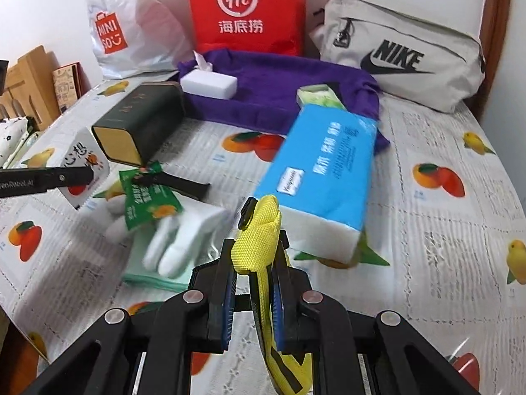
open gripper how much for the blue tissue pack at pixel x=319, y=172, in millimeters?
around 84 millimetres
Range to the blue tissue pack at pixel x=319, y=172, in millimeters?
around 202 millimetres
